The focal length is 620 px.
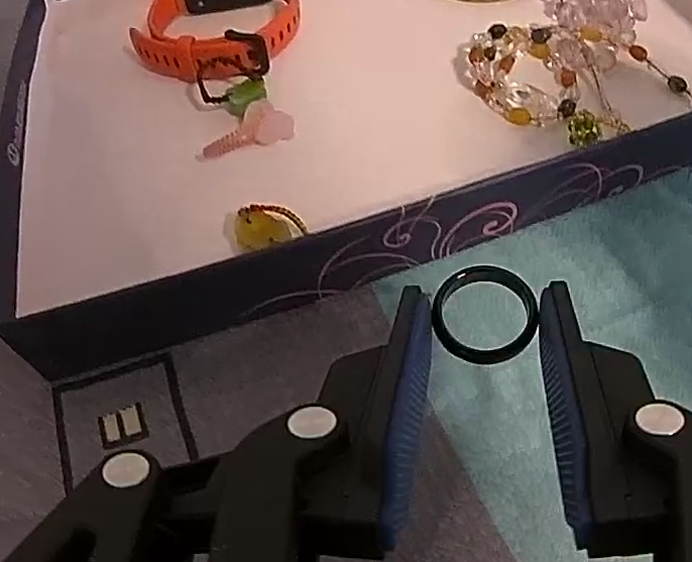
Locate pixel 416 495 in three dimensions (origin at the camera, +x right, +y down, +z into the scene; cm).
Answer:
(1.5, 5.4, 14.9)

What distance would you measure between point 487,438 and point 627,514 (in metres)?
0.087

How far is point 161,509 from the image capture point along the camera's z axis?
0.256 feet

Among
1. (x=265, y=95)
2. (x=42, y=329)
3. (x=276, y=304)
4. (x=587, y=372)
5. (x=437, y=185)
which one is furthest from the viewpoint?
(x=265, y=95)

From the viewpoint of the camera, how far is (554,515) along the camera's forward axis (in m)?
0.142

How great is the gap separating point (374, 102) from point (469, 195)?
0.077 meters

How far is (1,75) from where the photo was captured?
0.249m

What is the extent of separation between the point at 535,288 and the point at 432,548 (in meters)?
0.081

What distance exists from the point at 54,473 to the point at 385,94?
0.173 metres

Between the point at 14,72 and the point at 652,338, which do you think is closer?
the point at 652,338

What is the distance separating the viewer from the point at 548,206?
7.08 inches

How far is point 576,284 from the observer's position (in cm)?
17.6

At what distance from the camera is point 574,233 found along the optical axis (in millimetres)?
186

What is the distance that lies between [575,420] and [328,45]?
0.200 metres

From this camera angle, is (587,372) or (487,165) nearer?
(587,372)

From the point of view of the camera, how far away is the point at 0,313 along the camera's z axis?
151mm

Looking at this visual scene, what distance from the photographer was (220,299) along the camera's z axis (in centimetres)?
16.3

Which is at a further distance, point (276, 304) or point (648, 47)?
point (648, 47)

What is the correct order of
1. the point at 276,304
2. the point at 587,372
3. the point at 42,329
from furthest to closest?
the point at 276,304 → the point at 42,329 → the point at 587,372

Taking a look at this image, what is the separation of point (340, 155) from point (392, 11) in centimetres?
8.8

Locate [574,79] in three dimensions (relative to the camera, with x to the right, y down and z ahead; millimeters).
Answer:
(87, -76, 216)

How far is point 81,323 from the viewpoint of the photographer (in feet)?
0.504

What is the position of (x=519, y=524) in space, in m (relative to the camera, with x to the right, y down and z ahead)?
(0.039, 0.062, 0.142)
